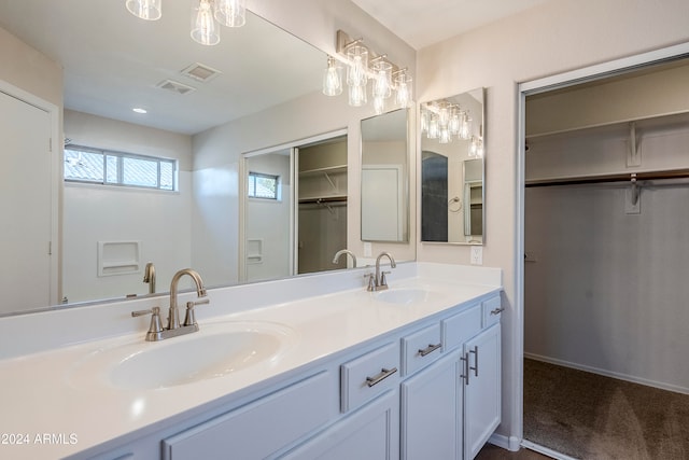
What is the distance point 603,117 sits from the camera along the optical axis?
254 centimetres

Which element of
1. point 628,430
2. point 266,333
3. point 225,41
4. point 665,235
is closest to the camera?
point 266,333

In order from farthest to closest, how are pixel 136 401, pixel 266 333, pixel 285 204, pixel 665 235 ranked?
pixel 665 235, pixel 285 204, pixel 266 333, pixel 136 401

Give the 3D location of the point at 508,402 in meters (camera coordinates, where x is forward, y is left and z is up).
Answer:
(1.90, -0.91, -0.96)

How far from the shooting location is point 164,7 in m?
1.15

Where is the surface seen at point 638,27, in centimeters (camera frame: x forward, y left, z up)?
(156, -134, 92)

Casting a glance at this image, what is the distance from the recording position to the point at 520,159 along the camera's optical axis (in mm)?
1917

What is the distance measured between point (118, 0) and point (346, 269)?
4.62 ft

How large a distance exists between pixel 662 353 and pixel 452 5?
2.79m

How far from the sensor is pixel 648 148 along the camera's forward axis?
2449mm

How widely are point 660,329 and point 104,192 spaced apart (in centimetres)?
347

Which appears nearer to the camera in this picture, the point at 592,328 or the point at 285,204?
the point at 285,204

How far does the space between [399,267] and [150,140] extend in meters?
1.51

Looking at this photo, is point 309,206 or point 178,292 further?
point 309,206

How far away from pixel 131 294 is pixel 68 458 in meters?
0.67

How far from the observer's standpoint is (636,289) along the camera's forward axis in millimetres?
2580

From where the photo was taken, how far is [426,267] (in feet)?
7.40

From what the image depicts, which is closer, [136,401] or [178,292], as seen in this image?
[136,401]

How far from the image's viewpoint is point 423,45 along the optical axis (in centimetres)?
226

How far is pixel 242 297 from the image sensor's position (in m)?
1.33

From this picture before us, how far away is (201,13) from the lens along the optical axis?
1.22 meters

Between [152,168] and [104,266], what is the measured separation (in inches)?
14.0

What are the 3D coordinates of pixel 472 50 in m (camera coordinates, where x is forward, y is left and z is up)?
(2.06, -0.77, 1.08)
